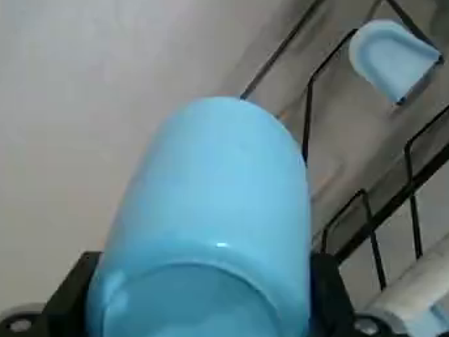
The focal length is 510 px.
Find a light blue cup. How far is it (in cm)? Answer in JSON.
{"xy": [199, 297], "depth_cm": 11.5}
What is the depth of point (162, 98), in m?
0.336
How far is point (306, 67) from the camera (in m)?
0.320
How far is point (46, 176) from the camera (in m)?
0.365
